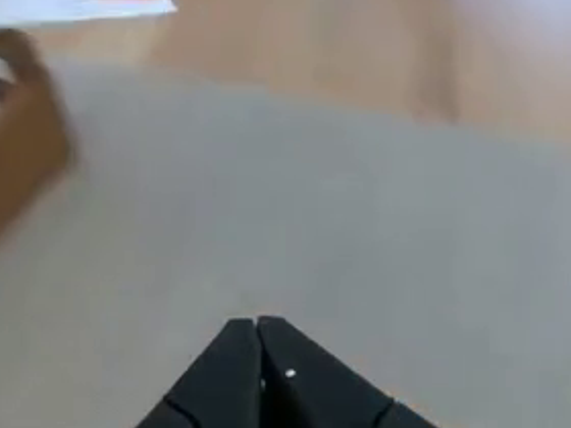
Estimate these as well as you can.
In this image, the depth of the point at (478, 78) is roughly 33.8cm.
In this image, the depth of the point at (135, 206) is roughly 27.9cm.
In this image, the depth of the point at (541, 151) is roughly 30.4cm.
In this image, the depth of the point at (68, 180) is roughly 28.9cm.
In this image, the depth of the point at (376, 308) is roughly 24.9cm.
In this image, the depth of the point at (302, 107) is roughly 32.3cm.
